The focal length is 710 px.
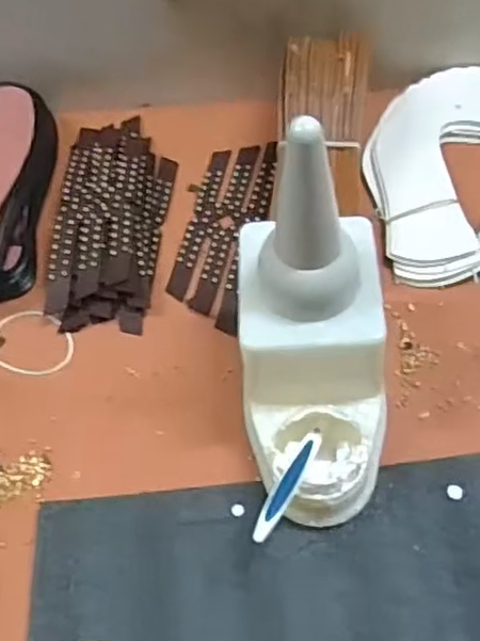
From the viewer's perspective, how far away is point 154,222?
0.67 m

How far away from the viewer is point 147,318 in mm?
618

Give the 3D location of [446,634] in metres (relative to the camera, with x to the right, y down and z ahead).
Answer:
(0.137, 0.209, 0.456)

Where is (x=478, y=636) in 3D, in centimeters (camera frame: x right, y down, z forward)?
(15.7, 20.9, 45.0)

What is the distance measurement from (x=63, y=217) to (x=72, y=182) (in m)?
0.04

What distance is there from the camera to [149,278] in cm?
63.1

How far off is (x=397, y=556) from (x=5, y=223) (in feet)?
1.38

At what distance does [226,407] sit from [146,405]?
0.06 meters

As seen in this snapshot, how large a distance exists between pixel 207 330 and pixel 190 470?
12.4 centimetres

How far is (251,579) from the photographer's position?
1.597 ft

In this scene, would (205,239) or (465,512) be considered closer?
(465,512)

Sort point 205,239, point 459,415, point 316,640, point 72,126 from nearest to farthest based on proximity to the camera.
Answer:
point 316,640, point 459,415, point 205,239, point 72,126

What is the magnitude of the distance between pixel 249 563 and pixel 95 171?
1.258ft

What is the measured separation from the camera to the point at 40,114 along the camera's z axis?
2.300ft

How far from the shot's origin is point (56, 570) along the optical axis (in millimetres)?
502

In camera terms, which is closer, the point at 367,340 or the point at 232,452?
the point at 367,340

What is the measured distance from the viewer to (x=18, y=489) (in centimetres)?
54.7

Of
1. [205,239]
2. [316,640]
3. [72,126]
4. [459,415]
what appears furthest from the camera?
[72,126]

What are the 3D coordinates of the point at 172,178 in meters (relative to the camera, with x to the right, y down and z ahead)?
(-0.064, -0.136, 0.699)

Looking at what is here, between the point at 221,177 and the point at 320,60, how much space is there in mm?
141

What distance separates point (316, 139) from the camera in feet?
1.25

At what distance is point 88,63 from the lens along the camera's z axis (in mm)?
697

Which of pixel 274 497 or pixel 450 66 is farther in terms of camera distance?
pixel 450 66
